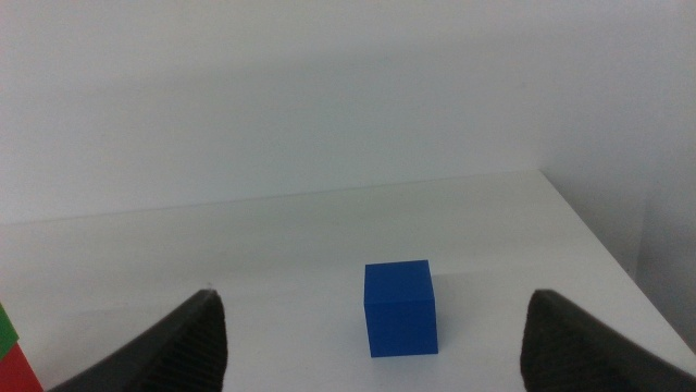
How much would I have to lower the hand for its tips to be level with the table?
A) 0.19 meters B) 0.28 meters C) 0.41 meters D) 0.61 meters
A
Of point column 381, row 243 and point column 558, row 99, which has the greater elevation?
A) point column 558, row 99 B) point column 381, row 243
A
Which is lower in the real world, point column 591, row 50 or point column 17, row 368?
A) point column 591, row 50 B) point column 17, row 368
B
